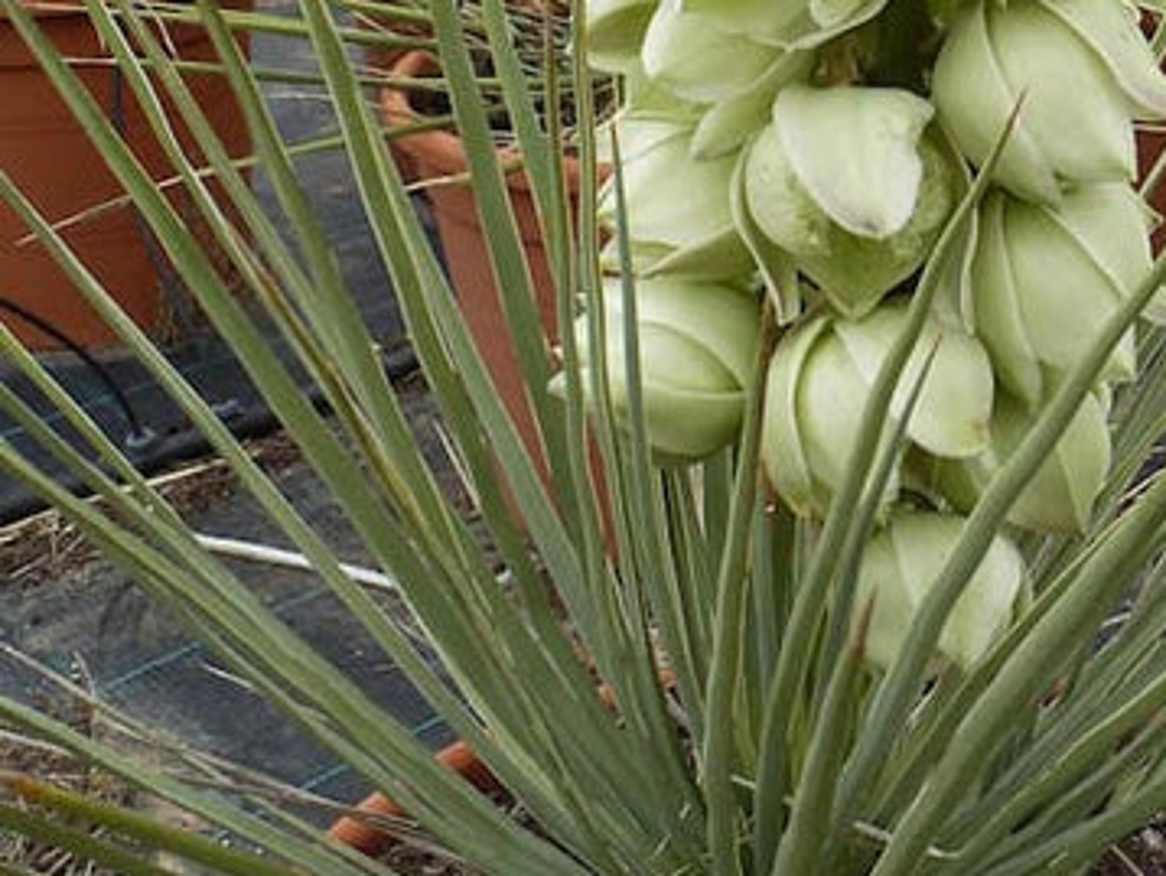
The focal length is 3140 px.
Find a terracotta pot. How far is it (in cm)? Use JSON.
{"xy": [470, 242], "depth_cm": 121.3}
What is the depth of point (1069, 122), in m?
0.672
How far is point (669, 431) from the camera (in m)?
0.708
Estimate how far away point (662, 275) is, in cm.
71.2
